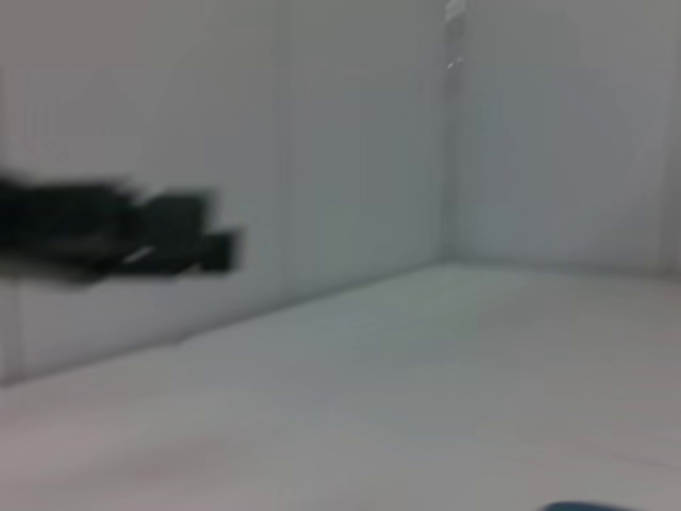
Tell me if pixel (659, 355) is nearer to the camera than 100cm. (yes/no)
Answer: Yes.
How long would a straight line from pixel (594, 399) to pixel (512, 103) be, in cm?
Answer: 66.8cm.
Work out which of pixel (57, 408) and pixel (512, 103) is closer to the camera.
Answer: Pixel (57, 408).
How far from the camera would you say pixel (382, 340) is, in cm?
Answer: 78.2cm.
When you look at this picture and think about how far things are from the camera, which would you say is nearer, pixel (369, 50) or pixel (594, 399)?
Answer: Pixel (594, 399).
